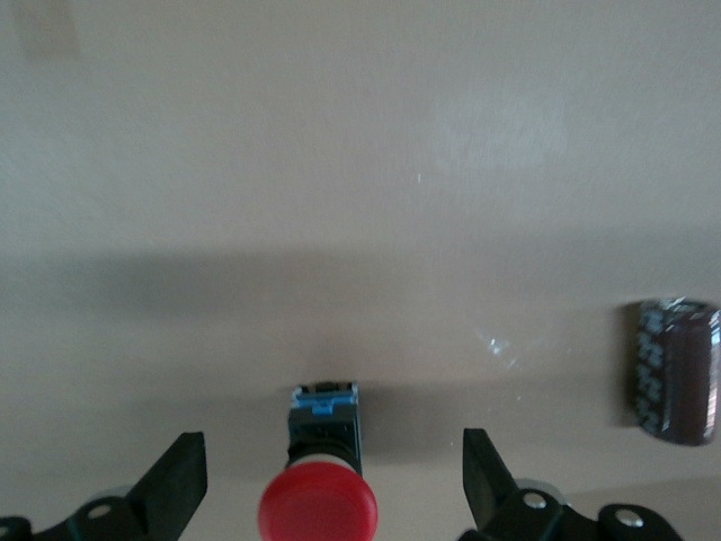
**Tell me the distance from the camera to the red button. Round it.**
Estimated at 5 inches.

